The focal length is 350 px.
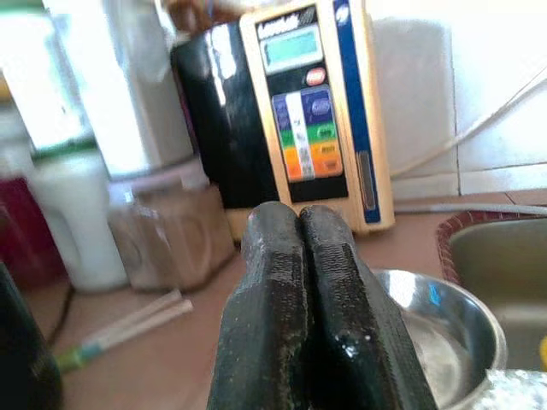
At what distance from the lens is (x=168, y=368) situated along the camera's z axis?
0.951 feet

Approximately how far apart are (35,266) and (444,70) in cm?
64.6

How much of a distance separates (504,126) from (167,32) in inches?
18.59

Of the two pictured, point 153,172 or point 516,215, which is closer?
point 153,172

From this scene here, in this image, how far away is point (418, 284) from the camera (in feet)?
0.928

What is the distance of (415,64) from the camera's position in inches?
19.46

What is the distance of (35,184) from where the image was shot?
1.401ft

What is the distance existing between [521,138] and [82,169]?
590mm

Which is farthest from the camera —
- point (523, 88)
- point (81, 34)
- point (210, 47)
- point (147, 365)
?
point (523, 88)

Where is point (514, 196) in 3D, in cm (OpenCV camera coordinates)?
(34.3, -1.1, 48.3)

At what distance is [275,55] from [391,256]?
0.264 metres

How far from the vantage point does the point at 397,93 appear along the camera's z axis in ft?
1.682

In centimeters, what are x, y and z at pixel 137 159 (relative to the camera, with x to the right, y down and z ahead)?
(-15.4, -5.0, 38.8)

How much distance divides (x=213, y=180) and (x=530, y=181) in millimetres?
455

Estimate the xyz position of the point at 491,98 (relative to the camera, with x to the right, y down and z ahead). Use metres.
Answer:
(0.307, -0.147, 0.476)

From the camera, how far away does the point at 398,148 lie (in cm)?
53.4

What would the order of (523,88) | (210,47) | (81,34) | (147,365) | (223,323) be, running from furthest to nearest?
1. (523,88)
2. (210,47)
3. (81,34)
4. (147,365)
5. (223,323)

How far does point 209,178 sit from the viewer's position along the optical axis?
0.462 metres

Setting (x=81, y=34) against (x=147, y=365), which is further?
(x=81, y=34)

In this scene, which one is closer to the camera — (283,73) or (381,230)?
(283,73)

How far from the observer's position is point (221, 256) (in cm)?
43.5

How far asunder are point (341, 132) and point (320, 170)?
0.166ft

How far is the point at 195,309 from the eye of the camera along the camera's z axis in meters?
0.371
